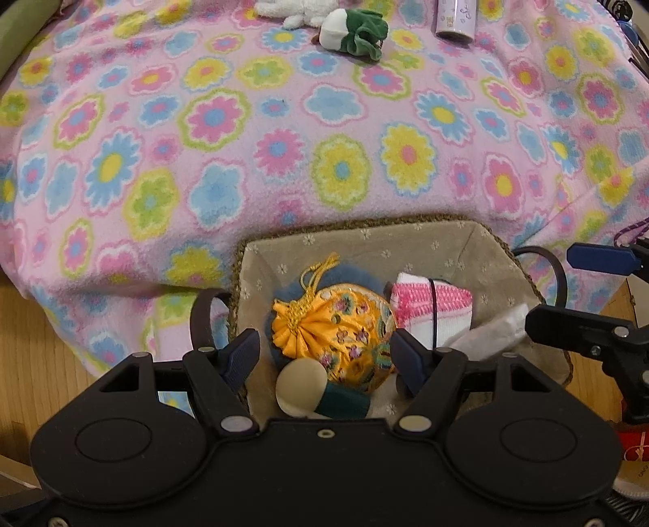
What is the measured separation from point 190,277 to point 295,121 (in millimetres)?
160

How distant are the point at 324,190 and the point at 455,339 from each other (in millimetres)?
161

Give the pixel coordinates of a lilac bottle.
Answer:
(456, 18)

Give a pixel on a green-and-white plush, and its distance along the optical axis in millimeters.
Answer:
[353, 30], 265 millimeters

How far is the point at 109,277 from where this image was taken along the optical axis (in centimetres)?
20.0

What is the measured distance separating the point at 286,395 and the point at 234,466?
4.83 inches

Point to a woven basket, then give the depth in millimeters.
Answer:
(405,226), 249 millimeters

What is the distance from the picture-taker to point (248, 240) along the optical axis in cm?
22.8

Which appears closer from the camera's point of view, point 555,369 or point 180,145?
point 555,369

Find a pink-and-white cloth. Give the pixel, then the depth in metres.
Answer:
(430, 303), 0.231 metres

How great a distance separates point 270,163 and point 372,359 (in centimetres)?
16.2

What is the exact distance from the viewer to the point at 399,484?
0.143ft

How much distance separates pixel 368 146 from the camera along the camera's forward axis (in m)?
0.24

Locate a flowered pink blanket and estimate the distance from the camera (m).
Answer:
(284,141), 0.230 m

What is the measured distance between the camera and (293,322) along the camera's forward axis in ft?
0.67

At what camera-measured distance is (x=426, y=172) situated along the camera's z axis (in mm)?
249

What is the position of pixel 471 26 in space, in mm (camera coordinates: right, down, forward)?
(221, -365, 315)

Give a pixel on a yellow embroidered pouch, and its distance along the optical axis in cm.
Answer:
[341, 324], 19.2 cm

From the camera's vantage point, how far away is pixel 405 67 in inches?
11.97

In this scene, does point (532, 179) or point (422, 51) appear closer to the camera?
point (532, 179)

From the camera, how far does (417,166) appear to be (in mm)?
248

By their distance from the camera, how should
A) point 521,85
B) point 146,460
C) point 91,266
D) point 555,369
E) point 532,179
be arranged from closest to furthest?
point 146,460
point 555,369
point 91,266
point 532,179
point 521,85

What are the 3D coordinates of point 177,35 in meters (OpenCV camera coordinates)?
(-0.200, -0.303, 0.277)
